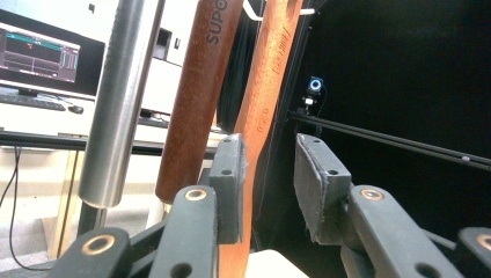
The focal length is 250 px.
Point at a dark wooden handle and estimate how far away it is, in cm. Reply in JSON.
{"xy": [217, 15], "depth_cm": 9.4}
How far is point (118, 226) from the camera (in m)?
1.624
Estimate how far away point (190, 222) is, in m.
0.060
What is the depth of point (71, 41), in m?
1.328
